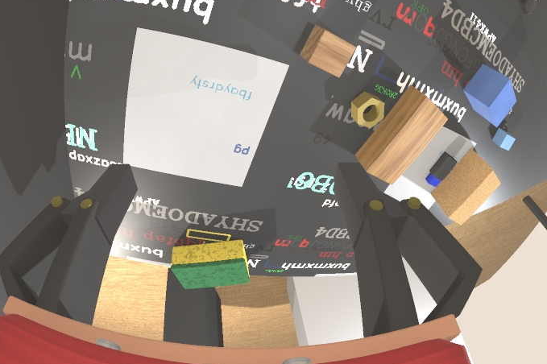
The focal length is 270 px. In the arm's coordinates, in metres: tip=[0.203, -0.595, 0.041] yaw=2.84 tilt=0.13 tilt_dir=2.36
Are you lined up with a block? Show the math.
Block: at (327, 51)
Going straight down, the gripper lands at: (225, 84)
Gap right in the picture ≈ 0.068 m
Gap up in the picture ≈ 0.031 m
Picture right, in the arm's axes = (cos(yaw), sin(yaw)) = (cos(2.84), sin(2.84)) = (-0.955, 0.297)
Picture up, in the arm's axes = (-sin(yaw), cos(yaw)) = (-0.297, -0.955)
Move = gap right × picture right + gap up × picture up = 0.068 × (-0.955, 0.297) + 0.031 × (-0.297, -0.955) = (-0.074, -0.009) m
Target = tip + move = (0.203, -0.595) + (-0.074, -0.009) = (0.129, -0.604) m
Length of the move = √((-0.074)² + (-0.009)²) = 0.075 m
Lined up (within 0.02 m)? 0.075 ≥ 0.02, so no
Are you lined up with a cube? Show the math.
Cube: at (491, 94)
Going straight down, the gripper lands at: (225, 84)
Gap right in the picture ≈ 0.251 m
Gap up in the picture ≈ 0.008 m (measured in the arm's xy plane; from this camera angle, the point appears below the landing spot)
Picture right, in the arm's axes = (cos(yaw), sin(yaw)) = (cos(2.84), sin(2.84)) = (-0.955, 0.297)
Picture up, in the arm's axes = (-sin(yaw), cos(yaw)) = (-0.297, -0.955)
Move = gap right × picture right + gap up × picture up = 0.251 × (-0.955, 0.297) + 0.008 × (-0.297, -0.955) = (-0.242, 0.067) m
Target = tip + move = (0.203, -0.595) + (-0.242, 0.067) = (-0.039, -0.528) m
Length of the move = √((-0.242)² + 0.067²) = 0.251 m
Lined up (within 0.02 m)? 0.251 ≥ 0.02, so no
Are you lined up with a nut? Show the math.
Nut: at (371, 114)
Going straight down, the gripper lands at: (225, 84)
Gap right in the picture ≈ 0.123 m
Gap up in the picture ≈ -0.029 m
Picture right, in the arm's axes = (cos(yaw), sin(yaw)) = (cos(2.84), sin(2.84)) = (-0.955, 0.297)
Picture up, in the arm's axes = (-sin(yaw), cos(yaw)) = (-0.297, -0.955)
Move = gap right × picture right + gap up × picture up = 0.123 × (-0.955, 0.297) + (-0.029) × (-0.297, -0.955) = (-0.109, 0.064) m
Target = tip + move = (0.203, -0.595) + (-0.109, 0.064) = (0.094, -0.531) m
Length of the move = √((-0.109)² + 0.064²) = 0.126 m
Lined up (within 0.02 m)? 0.126 ≥ 0.02, so no
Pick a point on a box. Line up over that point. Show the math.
Box: at (466, 187)
Going straight down, the gripper lands at: (225, 84)
Gap right in the picture ≈ 0.282 m
Gap up in the picture ≈ -0.118 m
Picture right, in the arm's axes = (cos(yaw), sin(yaw)) = (cos(2.84), sin(2.84)) = (-0.955, 0.297)
Picture up, in the arm's axes = (-sin(yaw), cos(yaw)) = (-0.297, -0.955)
Move = gap right × picture right + gap up × picture up = 0.282 × (-0.955, 0.297) + (-0.118) × (-0.297, -0.955) = (-0.234, 0.196) m
Target = tip + move = (0.203, -0.595) + (-0.234, 0.196) = (-0.031, -0.399) m
Length of the move = √((-0.234)² + 0.196²) = 0.305 m
Lined up to begin with (within 0.02 m)? 0.305 ≥ 0.02, so no
